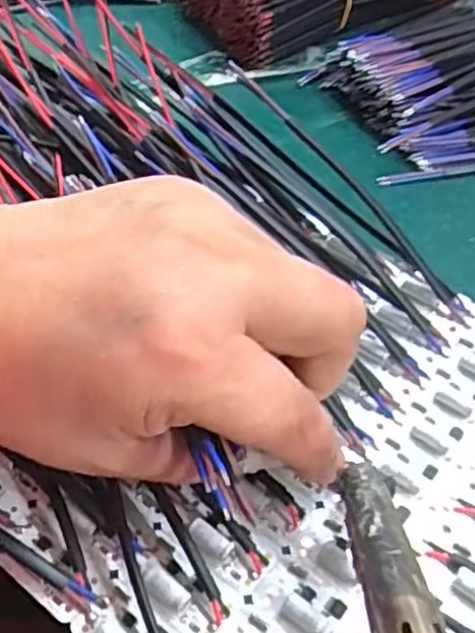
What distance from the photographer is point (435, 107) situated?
369 millimetres

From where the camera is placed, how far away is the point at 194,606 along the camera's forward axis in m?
0.202

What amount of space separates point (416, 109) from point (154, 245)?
0.239m

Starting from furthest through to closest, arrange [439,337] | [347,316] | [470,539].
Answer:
[439,337]
[470,539]
[347,316]

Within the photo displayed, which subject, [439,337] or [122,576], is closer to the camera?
[122,576]

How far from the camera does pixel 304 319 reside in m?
0.185

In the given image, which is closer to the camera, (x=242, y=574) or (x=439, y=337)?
(x=242, y=574)

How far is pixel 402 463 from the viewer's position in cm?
24.2

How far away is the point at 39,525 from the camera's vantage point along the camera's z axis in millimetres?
213

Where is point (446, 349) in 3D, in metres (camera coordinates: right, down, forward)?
(0.080, 0.013, 0.280)

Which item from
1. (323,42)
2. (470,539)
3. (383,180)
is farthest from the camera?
(323,42)

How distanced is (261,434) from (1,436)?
7.1 centimetres

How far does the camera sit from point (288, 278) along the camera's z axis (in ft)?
0.594

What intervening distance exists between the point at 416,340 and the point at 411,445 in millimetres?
49

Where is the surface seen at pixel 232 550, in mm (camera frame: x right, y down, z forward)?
(-2, 72, 213)

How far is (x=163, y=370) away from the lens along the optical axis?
0.533 feet

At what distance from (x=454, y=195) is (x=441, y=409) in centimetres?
13.2

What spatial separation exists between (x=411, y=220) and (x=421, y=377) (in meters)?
0.096

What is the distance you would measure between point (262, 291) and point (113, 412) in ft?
0.157

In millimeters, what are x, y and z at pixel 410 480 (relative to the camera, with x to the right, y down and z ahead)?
(57, 55, 238)

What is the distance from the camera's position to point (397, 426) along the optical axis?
0.253 meters

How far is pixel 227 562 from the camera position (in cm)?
21.1
